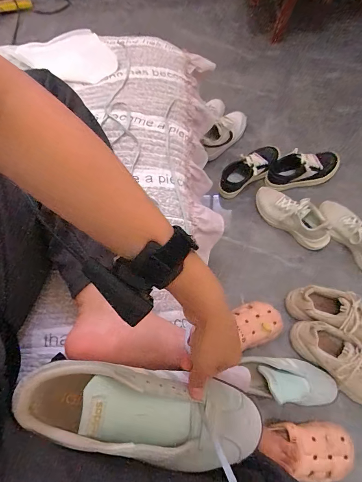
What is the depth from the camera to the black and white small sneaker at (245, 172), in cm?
98.9
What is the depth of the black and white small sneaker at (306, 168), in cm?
97.4
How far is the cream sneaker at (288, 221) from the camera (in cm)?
88.4
